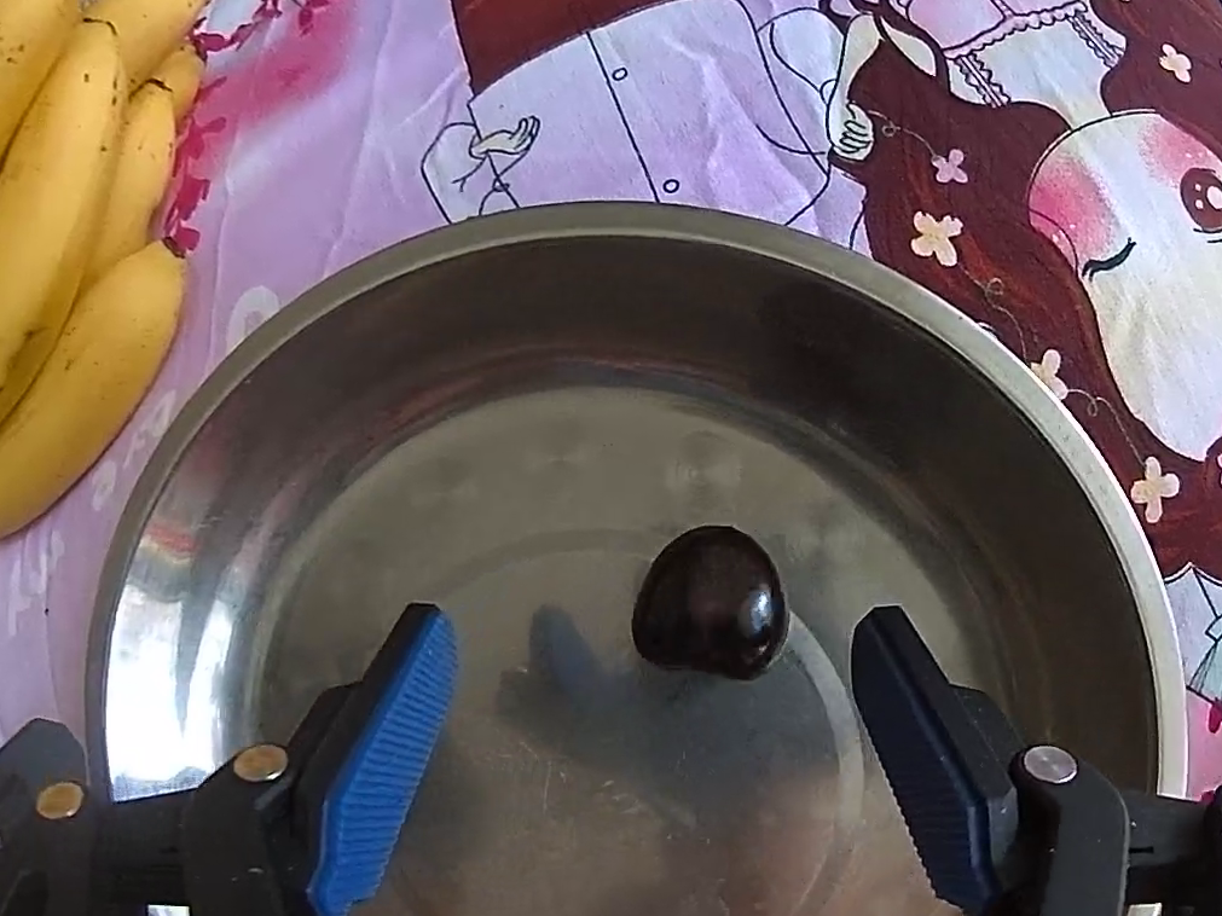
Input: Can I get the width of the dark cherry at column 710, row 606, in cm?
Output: 2.8 cm.
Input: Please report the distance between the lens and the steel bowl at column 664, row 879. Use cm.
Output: 14.1 cm.
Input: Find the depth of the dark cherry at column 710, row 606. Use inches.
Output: 5.1 in.
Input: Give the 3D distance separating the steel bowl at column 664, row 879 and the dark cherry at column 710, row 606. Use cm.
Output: 6.9 cm.
